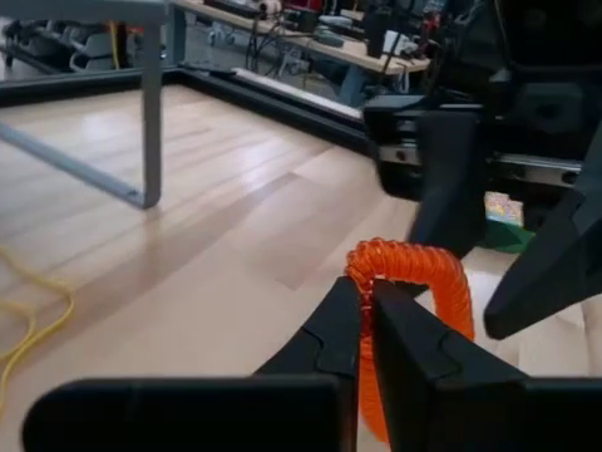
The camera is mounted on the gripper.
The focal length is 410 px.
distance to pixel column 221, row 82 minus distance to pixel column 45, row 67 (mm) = -2155
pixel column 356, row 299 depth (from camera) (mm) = 90
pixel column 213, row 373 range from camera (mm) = 194
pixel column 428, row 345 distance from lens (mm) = 67
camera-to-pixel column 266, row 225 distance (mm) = 314
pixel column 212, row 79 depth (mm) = 568
